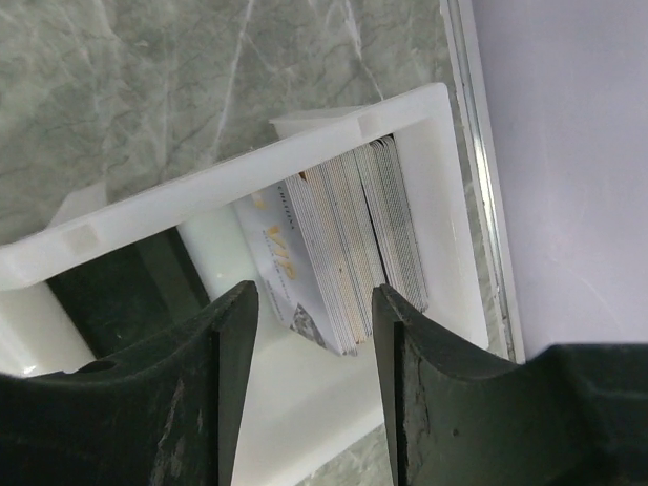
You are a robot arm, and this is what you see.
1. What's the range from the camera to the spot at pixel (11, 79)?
It's roughly 15.1 cm from the lens.
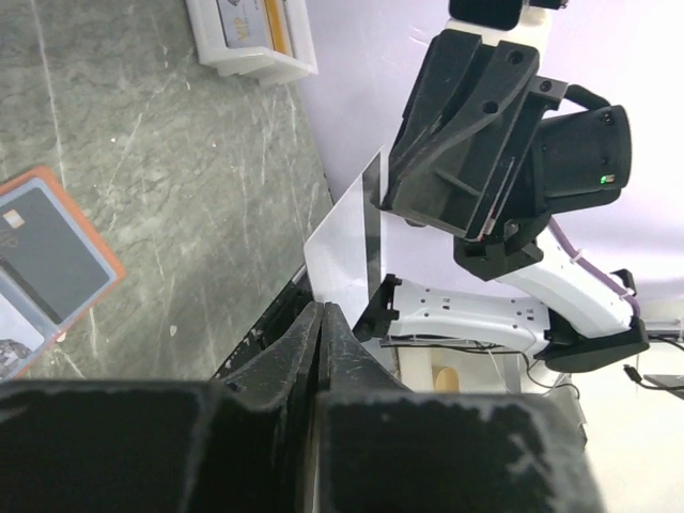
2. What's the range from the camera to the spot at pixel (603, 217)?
It's roughly 69.3 cm from the lens.
